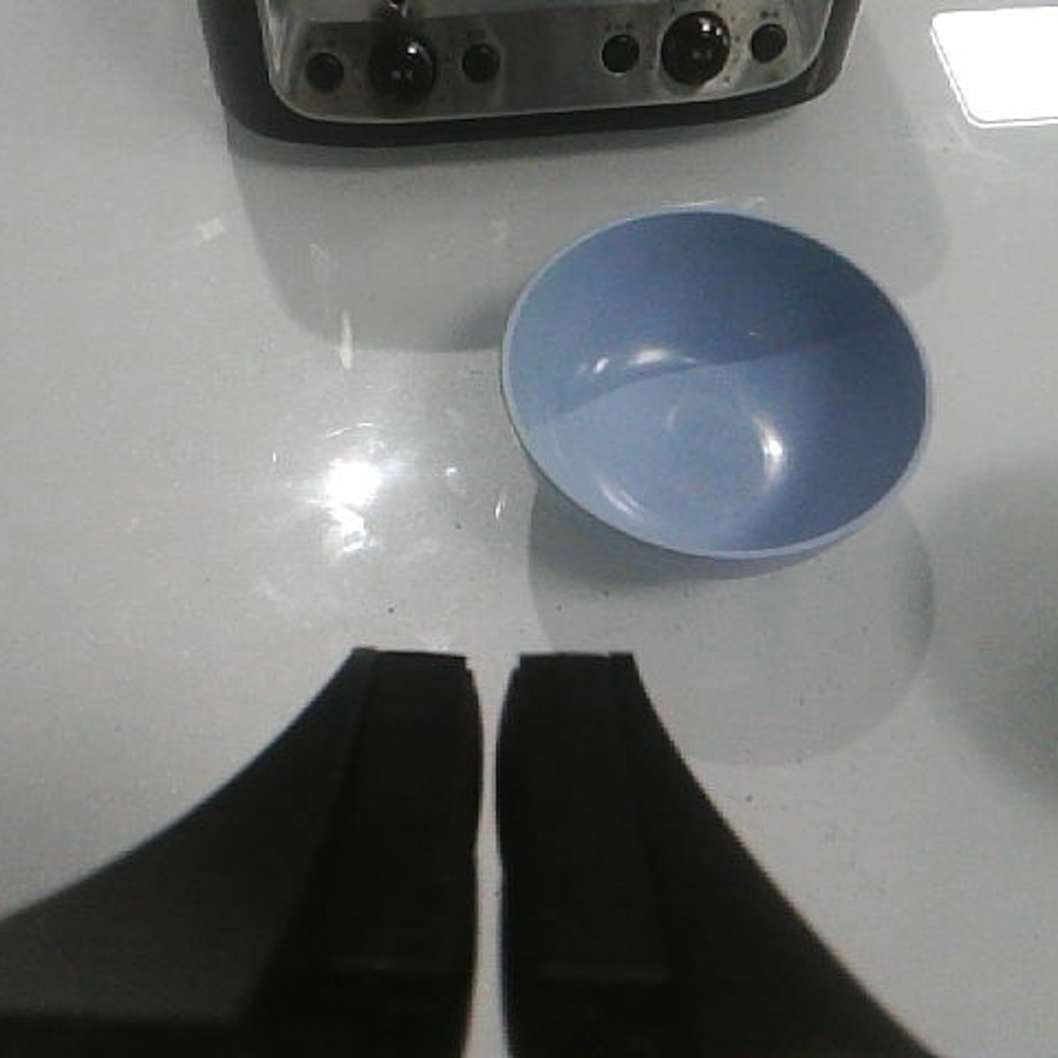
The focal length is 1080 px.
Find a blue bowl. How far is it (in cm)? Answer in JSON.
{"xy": [715, 384], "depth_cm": 39.8}
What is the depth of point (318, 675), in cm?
34.8
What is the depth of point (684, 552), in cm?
31.0
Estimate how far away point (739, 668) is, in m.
0.352
